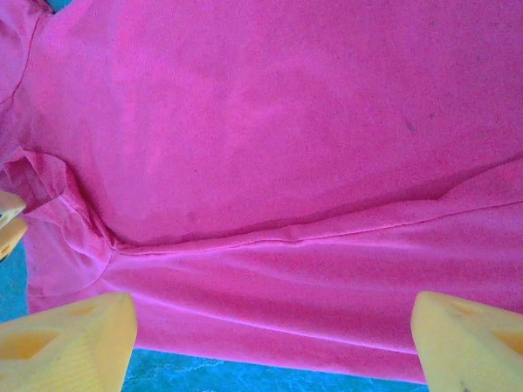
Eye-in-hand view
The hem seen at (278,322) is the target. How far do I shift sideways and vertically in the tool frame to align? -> Right: 4 millimeters and down: 124 millimeters
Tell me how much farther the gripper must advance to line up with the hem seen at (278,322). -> About 104 millimeters
